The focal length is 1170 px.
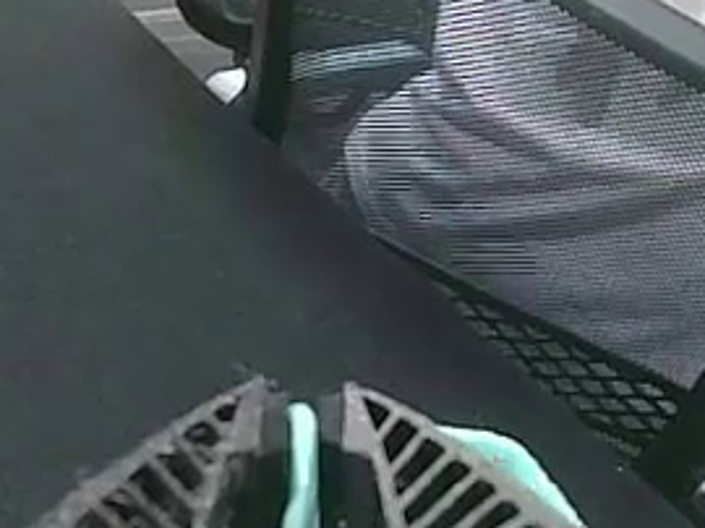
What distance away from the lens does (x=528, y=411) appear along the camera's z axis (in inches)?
19.88

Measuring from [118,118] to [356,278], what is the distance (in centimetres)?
13.6

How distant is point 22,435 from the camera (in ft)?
1.360

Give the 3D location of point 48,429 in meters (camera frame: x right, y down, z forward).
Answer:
(-0.105, 0.058, 0.420)

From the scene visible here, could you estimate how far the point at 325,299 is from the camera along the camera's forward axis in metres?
0.512

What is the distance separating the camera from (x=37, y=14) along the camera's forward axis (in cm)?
59.3

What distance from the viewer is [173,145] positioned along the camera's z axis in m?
0.554

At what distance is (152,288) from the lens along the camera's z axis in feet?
1.589

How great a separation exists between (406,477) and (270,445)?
1.6cm

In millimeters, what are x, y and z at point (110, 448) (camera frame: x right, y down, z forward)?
(-84, 65, 423)

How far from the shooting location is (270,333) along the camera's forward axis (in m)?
0.487

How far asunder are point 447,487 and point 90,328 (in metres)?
0.367

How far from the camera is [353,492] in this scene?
0.117 meters

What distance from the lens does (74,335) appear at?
1.486 feet

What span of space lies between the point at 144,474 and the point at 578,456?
40.8 cm

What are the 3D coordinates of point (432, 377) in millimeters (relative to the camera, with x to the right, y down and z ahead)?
(34, 48, 500)

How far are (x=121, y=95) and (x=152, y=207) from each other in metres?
0.078

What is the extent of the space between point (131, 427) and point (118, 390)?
0.017m
